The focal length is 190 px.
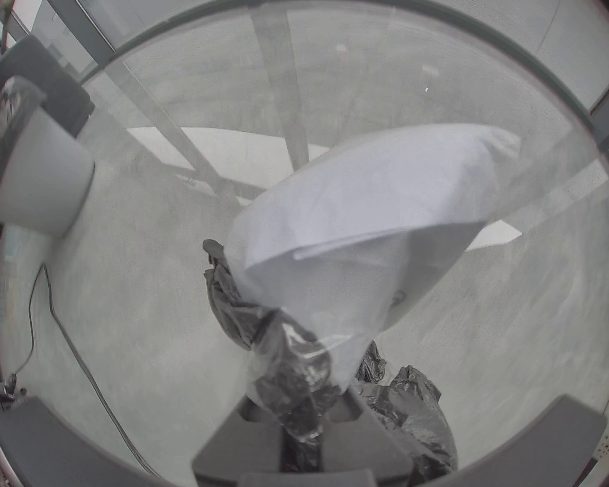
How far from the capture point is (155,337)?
0.164 metres

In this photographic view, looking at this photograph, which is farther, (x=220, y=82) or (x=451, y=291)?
(x=220, y=82)

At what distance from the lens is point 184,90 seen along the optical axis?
0.248 m

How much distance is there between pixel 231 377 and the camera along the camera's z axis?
15.1 centimetres

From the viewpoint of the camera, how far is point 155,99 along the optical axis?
26.0 cm

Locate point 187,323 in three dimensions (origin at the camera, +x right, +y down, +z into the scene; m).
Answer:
(-0.124, 0.084, 0.169)

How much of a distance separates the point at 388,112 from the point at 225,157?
21.5 cm

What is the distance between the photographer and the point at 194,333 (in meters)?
0.165

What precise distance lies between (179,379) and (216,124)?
0.331m

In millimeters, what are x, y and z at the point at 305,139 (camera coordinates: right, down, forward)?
(1, -132, 222)

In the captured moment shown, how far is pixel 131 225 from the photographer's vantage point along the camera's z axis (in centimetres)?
21.0

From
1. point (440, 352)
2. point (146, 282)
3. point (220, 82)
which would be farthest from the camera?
point (220, 82)

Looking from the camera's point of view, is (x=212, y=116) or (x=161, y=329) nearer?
(x=161, y=329)

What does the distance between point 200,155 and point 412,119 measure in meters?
0.279

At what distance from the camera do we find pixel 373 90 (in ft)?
0.679

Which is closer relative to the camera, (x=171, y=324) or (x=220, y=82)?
(x=171, y=324)

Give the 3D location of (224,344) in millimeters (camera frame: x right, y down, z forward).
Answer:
(-78, 99, 161)

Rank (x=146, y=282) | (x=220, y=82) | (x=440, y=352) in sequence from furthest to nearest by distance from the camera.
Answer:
1. (x=220, y=82)
2. (x=146, y=282)
3. (x=440, y=352)

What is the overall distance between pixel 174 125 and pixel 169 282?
246mm

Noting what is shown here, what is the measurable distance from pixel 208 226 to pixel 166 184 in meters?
0.106

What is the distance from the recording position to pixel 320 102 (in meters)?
0.217

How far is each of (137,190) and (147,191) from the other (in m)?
0.026

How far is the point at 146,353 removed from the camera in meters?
0.157
